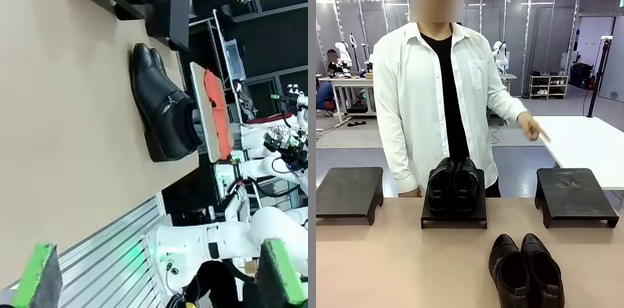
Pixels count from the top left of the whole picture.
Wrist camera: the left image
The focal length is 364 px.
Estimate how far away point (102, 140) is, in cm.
59.0
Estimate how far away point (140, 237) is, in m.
0.983
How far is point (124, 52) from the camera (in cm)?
76.0
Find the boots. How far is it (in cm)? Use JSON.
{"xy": [163, 103], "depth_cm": 76.2}
